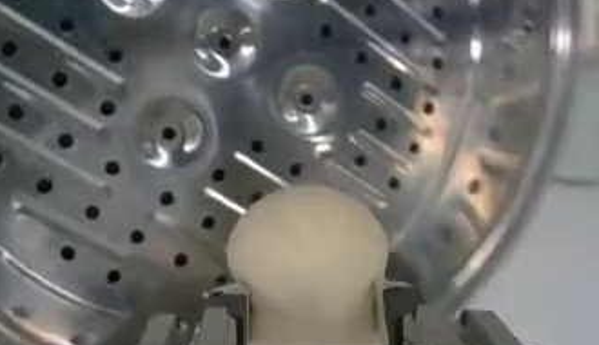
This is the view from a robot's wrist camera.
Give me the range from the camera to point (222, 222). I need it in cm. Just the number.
30.4
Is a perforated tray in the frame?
yes
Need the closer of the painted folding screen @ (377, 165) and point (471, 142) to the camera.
no painted folding screen visible
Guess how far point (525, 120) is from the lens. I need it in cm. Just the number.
29.2
